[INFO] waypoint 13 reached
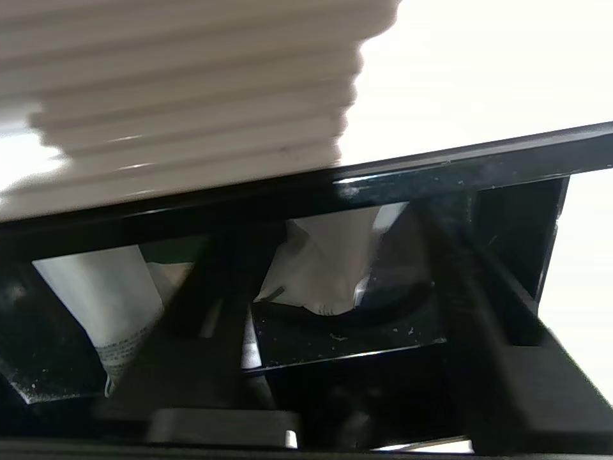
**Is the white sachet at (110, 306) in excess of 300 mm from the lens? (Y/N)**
N

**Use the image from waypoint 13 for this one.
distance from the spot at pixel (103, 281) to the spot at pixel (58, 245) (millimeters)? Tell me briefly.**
Around 61 mm, point to point.

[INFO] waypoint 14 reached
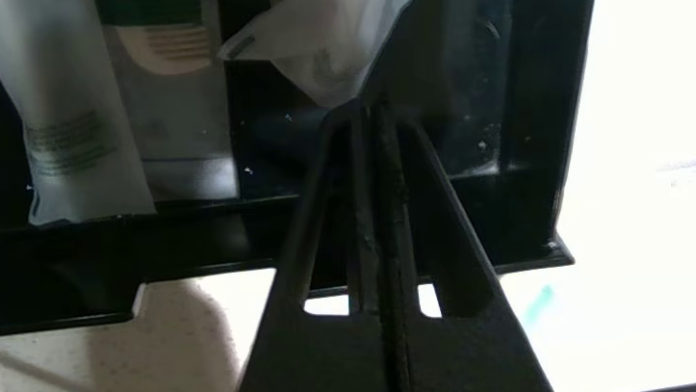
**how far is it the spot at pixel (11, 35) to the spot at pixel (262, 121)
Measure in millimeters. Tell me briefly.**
Approximately 77 mm.

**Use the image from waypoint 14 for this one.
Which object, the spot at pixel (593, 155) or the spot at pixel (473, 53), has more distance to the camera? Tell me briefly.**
The spot at pixel (593, 155) is deeper.

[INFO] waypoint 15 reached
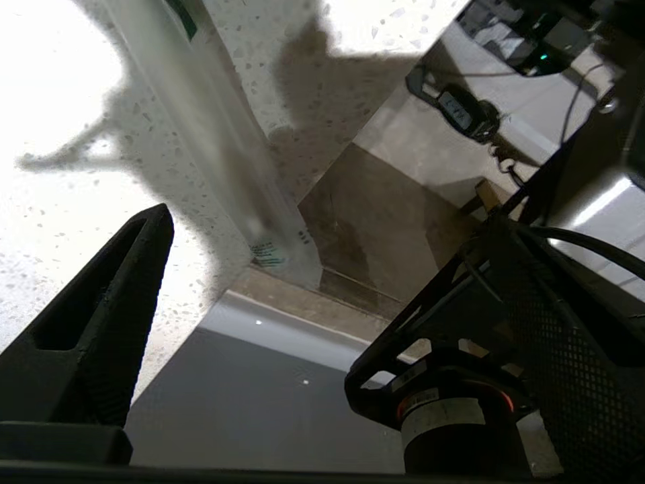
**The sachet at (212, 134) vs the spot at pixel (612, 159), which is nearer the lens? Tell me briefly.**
The sachet at (212, 134) sits closer.

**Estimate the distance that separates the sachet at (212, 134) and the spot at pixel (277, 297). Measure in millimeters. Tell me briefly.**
They're about 509 mm apart.

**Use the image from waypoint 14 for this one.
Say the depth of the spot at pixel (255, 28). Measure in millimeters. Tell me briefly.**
181 mm from the camera.

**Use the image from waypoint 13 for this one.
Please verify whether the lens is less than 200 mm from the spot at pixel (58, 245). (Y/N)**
Y

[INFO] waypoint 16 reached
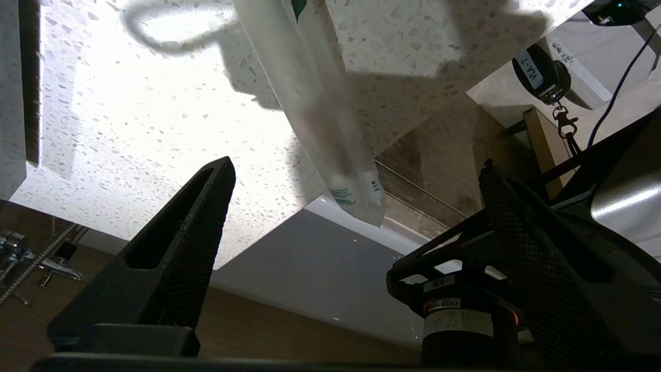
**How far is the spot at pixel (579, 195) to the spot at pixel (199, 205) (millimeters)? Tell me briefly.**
226 mm or so.

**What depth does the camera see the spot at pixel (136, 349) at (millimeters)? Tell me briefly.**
Looks like 62 mm.

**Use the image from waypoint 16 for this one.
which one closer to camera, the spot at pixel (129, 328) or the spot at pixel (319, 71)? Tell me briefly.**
The spot at pixel (129, 328) sits closer.

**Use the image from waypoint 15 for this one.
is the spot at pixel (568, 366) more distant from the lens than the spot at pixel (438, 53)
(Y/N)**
N

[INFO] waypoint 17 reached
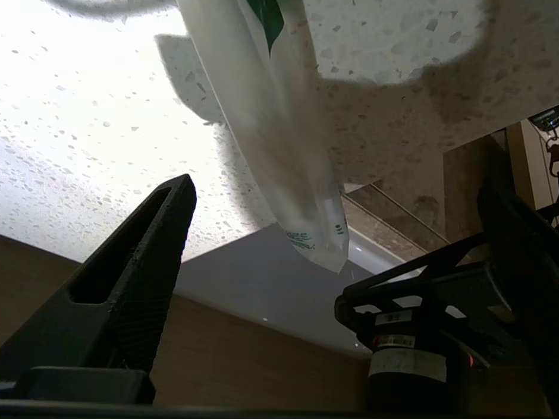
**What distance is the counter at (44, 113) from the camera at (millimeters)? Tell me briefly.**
Looks like 172 mm.

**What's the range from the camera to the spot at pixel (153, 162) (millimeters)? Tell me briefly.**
About 188 mm.

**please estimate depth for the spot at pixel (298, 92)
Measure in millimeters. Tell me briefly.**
I'd say 121 mm.

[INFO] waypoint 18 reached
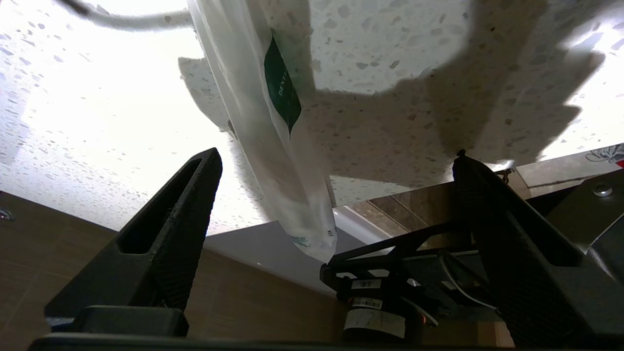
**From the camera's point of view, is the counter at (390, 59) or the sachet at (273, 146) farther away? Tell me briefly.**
The farther one is the sachet.

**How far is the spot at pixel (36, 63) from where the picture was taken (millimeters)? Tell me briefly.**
Approximately 125 mm.

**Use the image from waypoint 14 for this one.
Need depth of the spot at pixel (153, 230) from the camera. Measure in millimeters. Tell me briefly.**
I'd estimate 211 mm.

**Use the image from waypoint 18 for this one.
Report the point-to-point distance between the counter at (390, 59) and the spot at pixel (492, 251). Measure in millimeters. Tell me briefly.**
70 mm or so.

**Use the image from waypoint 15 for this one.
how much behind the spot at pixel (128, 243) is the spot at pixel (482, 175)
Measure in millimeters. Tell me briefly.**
It's 1082 mm deeper.

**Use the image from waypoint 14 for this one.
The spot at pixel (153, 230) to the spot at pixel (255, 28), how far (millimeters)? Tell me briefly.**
Around 78 mm.

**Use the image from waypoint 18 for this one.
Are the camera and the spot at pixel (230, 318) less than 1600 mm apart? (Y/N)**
Y

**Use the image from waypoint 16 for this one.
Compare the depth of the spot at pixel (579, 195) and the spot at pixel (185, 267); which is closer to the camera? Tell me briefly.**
That would be the spot at pixel (185, 267).

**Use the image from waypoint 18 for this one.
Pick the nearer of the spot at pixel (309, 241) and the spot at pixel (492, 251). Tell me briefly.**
The spot at pixel (492, 251), by the look of it.

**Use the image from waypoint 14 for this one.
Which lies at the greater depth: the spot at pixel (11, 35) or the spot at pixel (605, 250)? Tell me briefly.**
That's the spot at pixel (605, 250).

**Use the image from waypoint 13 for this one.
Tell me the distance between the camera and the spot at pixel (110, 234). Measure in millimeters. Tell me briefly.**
The camera is 87 mm from the spot at pixel (110, 234).

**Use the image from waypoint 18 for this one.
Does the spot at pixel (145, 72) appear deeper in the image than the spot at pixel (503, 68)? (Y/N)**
Y

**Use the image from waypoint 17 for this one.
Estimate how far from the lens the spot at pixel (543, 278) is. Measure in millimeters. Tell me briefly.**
Approximately 88 mm.

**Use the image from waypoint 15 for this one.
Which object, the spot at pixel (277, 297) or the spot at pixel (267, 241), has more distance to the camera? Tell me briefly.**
The spot at pixel (277, 297) is the more distant one.

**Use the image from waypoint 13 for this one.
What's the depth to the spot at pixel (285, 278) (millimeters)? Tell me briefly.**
Roughly 110 mm from the viewpoint.

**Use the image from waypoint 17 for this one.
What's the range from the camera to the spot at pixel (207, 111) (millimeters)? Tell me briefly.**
Close to 150 mm.

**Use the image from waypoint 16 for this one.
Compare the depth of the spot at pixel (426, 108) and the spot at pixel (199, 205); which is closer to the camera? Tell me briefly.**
The spot at pixel (199, 205) is nearer.

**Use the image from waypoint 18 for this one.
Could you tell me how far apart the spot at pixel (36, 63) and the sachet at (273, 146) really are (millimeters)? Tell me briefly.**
It's about 101 mm.

